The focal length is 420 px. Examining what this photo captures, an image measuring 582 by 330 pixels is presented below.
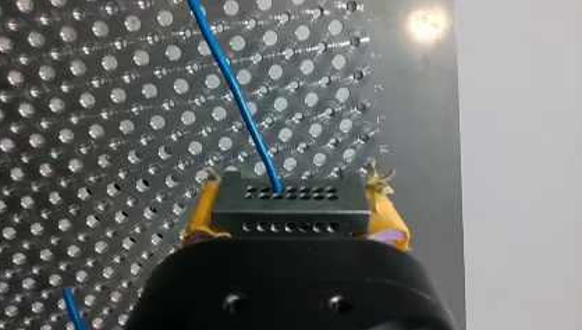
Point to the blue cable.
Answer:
[240,103]

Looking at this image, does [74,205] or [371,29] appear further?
[74,205]

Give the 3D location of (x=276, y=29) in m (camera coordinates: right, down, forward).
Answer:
(-0.009, -0.082, 0.255)

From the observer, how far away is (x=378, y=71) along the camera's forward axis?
0.861 feet

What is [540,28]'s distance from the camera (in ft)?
0.876

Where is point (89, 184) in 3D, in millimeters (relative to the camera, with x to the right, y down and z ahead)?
(-135, 13, 280)

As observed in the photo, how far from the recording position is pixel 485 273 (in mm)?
316

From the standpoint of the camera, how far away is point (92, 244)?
0.959 feet

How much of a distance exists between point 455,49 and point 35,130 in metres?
0.271

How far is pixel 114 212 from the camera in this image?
28.6 cm

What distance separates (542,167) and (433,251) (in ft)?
0.313

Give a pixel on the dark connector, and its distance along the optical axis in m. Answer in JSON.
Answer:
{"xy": [288, 215], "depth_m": 0.118}

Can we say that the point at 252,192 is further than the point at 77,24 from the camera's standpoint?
No

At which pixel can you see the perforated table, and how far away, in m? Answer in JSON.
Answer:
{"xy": [100, 138], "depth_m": 0.272}

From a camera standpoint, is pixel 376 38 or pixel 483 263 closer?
pixel 376 38

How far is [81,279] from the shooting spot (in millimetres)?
301

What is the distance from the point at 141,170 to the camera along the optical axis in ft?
0.912

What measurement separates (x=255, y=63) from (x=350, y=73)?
2.34 inches

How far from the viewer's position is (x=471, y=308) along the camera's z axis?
1.059 ft

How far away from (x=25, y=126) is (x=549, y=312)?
40.4 centimetres
